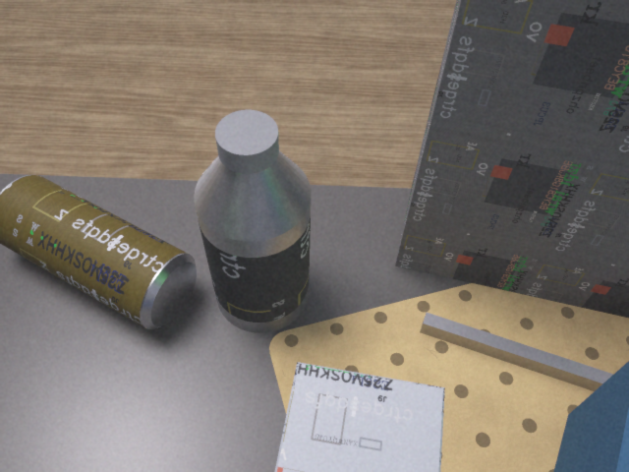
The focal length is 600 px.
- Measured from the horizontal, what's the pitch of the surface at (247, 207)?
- 59°
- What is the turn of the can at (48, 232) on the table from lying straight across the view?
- 30°
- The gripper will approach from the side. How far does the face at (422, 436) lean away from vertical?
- 90°
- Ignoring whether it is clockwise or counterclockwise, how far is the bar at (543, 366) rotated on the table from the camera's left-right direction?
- 20°
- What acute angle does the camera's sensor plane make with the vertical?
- 55°
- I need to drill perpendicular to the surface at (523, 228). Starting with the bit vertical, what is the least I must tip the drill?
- 90°
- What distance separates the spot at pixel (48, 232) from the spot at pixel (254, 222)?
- 154 mm
